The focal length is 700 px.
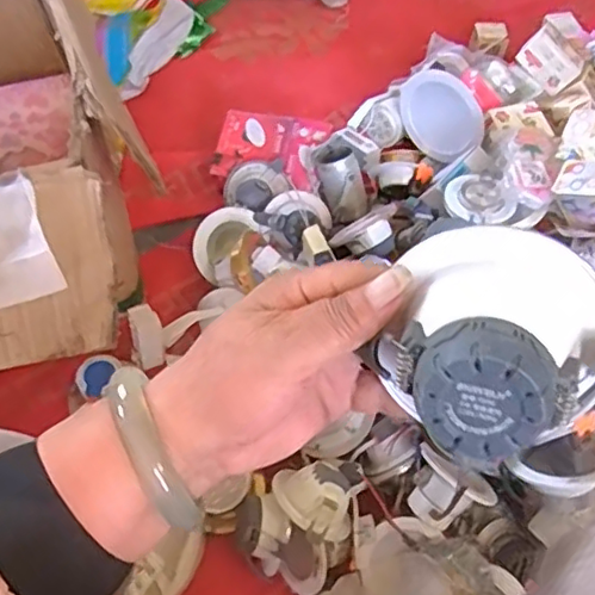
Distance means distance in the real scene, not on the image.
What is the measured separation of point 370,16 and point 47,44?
602 millimetres

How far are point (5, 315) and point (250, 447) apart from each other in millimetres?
371

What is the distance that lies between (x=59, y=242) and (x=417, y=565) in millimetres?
475

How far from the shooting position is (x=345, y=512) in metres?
0.726

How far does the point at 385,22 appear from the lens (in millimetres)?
1261

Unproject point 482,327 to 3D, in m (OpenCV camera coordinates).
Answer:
(0.064, 0.010, 0.240)

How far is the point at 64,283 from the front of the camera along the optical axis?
23.24 inches

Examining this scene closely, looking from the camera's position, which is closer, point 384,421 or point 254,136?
point 384,421

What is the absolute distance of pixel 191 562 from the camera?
75.4 cm

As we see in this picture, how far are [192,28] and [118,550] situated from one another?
3.509 ft

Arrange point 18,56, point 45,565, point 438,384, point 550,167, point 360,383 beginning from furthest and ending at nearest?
point 18,56
point 550,167
point 360,383
point 45,565
point 438,384

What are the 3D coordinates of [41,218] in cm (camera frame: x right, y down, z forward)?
(-21.8, -6.7, 60.2)

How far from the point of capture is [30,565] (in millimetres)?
270

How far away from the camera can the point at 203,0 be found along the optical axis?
131.2 centimetres

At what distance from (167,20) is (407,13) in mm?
436

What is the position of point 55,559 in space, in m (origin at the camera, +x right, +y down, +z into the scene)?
(-0.094, 0.102, 0.274)

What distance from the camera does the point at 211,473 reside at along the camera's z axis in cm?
30.2

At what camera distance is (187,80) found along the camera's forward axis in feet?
3.887

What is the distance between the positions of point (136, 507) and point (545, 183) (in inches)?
27.86

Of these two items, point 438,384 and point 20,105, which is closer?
point 438,384

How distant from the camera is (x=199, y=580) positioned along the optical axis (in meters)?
0.776

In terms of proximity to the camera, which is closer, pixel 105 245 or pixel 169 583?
pixel 105 245

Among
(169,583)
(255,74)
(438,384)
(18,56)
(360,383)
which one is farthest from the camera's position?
(255,74)
